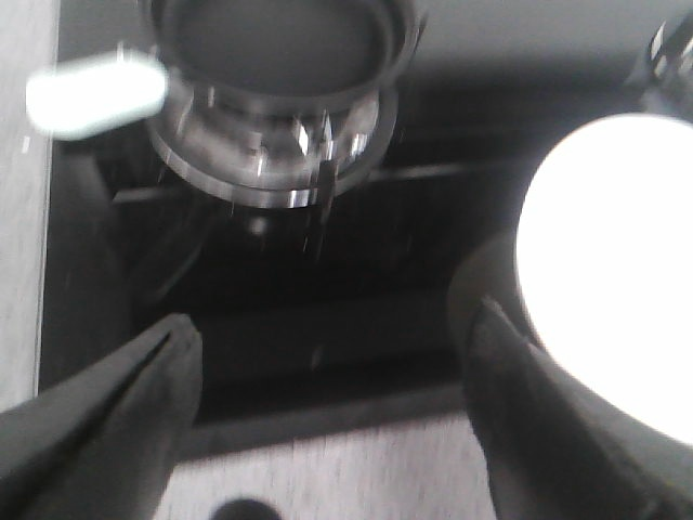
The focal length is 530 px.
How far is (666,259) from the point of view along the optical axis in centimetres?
34.0

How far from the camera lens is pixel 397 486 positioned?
28.6cm

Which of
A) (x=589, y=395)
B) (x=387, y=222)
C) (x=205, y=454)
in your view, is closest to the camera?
(x=589, y=395)

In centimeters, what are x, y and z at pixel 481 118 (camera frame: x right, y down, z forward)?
(10.4, -9.1, 41.4)

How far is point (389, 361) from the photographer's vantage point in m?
0.313

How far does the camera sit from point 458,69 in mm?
436

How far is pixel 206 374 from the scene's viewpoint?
0.294m

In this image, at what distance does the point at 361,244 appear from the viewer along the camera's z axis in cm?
34.7

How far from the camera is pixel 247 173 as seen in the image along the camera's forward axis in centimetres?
34.7

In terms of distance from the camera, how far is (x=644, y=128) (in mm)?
323

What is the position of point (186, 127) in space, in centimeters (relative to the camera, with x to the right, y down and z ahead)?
(-10.7, -7.2, 35.4)

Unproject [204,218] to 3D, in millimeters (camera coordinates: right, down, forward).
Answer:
(-91, -11, 340)

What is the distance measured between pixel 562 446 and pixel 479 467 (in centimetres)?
24.1

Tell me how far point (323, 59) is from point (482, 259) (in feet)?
0.539

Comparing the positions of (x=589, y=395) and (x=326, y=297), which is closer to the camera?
(x=589, y=395)

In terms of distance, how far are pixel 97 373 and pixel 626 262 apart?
32.9 centimetres

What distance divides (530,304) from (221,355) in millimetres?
175

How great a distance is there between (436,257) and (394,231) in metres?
0.033

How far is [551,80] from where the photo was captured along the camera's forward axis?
447 millimetres

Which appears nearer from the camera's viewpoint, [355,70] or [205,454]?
[205,454]

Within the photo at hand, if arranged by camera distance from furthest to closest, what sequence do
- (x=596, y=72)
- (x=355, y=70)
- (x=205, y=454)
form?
(x=596, y=72)
(x=355, y=70)
(x=205, y=454)

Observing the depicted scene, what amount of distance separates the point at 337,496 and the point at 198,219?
182mm

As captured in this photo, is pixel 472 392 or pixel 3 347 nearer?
pixel 472 392
